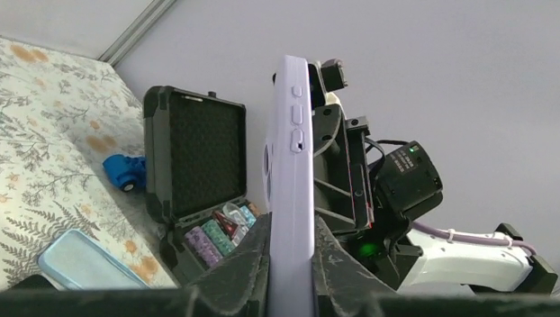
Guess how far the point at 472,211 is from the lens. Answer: 79.3 centimeters.
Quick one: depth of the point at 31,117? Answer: 59.9 centimeters.
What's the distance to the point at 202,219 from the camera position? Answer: 67.1 centimeters.
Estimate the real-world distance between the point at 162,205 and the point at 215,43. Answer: 46.0 centimeters.
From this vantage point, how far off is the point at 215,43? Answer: 90.8 centimeters.
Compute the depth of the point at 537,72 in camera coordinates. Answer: 73.6 centimeters.
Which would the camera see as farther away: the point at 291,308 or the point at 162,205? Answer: The point at 162,205.
